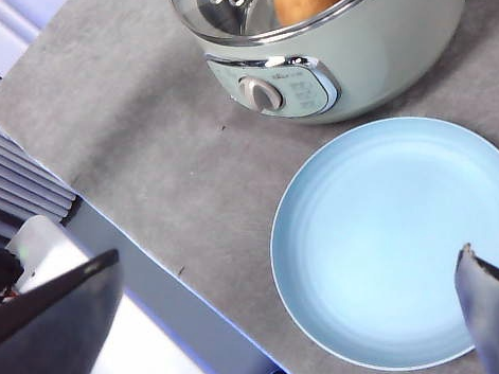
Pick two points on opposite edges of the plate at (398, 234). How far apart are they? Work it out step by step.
Real span ≈ 20.0 cm
Opposite edges: (311, 338), (491, 144)
Span in the image = √((491 − 311)² + (338 − 144)²) = 265 px
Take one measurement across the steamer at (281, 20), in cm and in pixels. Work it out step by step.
Real span ≈ 23.4 cm
Opposite edges: (181, 20), (459, 20)
Span in the image = 459 − 181 = 278 px
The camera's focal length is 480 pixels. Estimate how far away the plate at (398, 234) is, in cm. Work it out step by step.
Depth = focal length × real span ÷ span in the image = 480 × 20.0 ÷ 265 = 36.2 cm
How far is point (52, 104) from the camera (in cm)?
68.7
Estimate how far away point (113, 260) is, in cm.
12.1
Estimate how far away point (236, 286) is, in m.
0.427
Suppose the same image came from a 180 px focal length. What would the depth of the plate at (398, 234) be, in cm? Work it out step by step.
Depth = focal length × real span ÷ span in the image = 180 × 20.0 ÷ 265 = 13.6 cm
